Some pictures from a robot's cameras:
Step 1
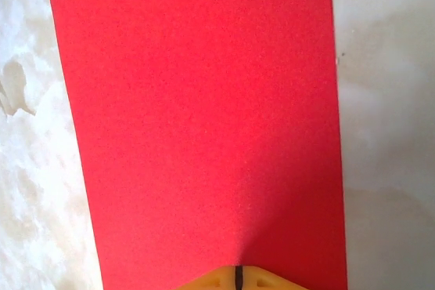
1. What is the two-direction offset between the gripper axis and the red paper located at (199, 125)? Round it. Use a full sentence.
For a straight-on approach to the red paper located at (199, 125), shift the end effector 0.01 meters to the left and 0.04 meters up.
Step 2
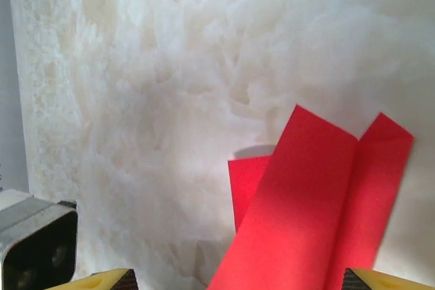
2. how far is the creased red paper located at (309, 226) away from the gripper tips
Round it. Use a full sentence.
The gap between the jaw tips and the creased red paper located at (309, 226) is about 0.03 meters.
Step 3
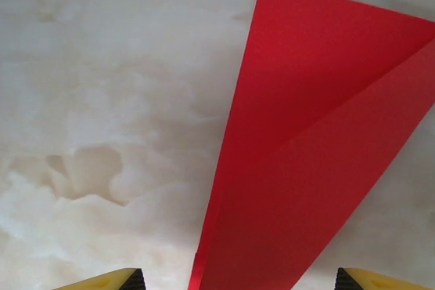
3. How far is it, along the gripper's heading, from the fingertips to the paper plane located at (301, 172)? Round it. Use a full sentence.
For the fingertips to be even with the paper plane located at (301, 172), the arm must advance 0.04 meters.
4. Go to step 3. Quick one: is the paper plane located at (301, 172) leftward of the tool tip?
No
